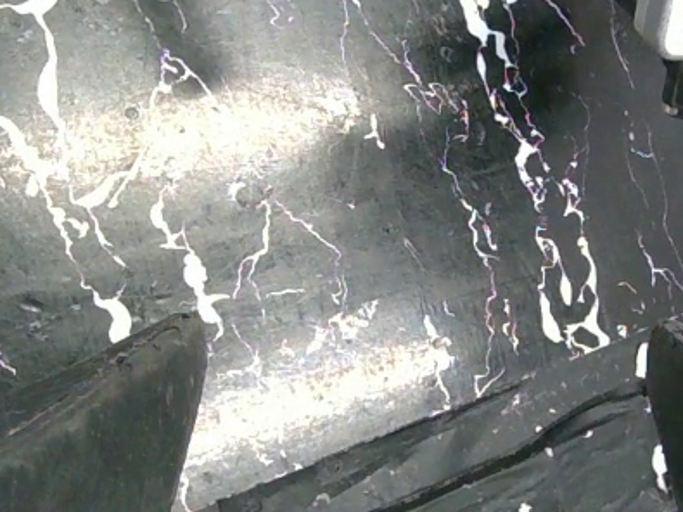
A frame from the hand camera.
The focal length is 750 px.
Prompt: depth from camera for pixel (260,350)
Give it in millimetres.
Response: Around 316mm.

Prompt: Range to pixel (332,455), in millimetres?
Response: Its depth is about 330mm.

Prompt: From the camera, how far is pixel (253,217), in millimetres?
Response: Roughly 318mm from the viewpoint.

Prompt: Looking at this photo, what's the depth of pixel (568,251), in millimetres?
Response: Pixel (568,251) sits about 374mm away.

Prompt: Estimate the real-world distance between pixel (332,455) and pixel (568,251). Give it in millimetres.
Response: approx 156mm

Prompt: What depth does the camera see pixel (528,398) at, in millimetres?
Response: Pixel (528,398) sits about 371mm away.

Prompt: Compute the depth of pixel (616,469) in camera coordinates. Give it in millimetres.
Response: Roughly 380mm from the viewpoint.

